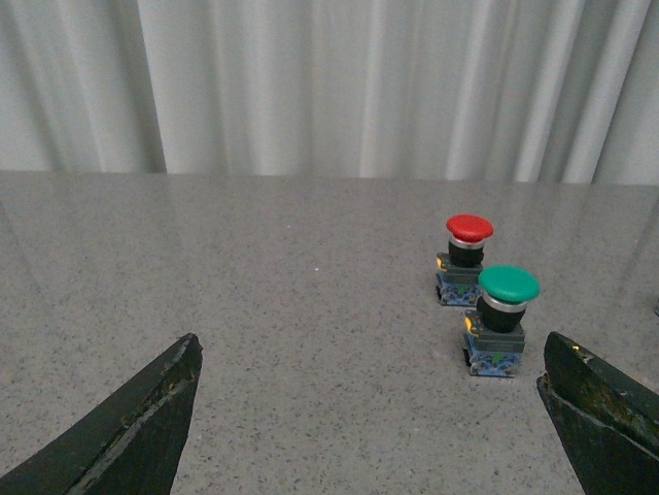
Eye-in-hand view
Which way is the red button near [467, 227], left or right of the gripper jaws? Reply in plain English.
To grasp the red button near [467, 227], the jaws have to slide right.
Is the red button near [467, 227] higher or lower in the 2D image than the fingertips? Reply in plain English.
The red button near [467, 227] is higher in the 2D image.
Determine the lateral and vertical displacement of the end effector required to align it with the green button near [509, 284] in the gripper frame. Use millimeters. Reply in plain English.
The alignment correction needed for the green button near [509, 284] in gripper coordinates is 104 mm right and 76 mm down.
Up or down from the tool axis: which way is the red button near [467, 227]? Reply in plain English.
In the end effector's frame, pointing straight at the red button near [467, 227] requires the gripper to move down.
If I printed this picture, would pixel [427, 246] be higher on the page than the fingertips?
Yes.
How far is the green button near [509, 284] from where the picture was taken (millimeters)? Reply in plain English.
The depth of the green button near [509, 284] is 257 mm.
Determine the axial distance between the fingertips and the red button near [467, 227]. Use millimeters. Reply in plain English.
Counting only the direction the gripper points, the red button near [467, 227] is ahead of the jaw tips by 229 mm.
